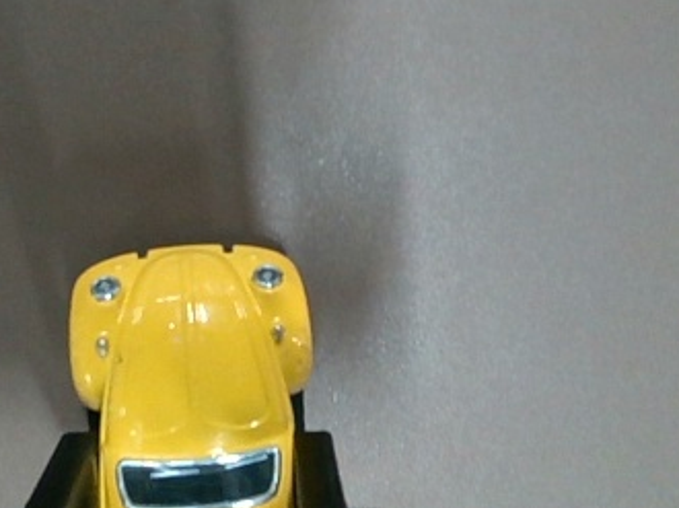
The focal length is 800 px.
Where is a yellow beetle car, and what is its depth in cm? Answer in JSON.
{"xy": [192, 346], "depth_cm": 13.8}
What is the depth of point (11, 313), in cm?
16.2
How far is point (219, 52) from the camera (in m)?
0.15
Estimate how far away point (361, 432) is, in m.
0.17
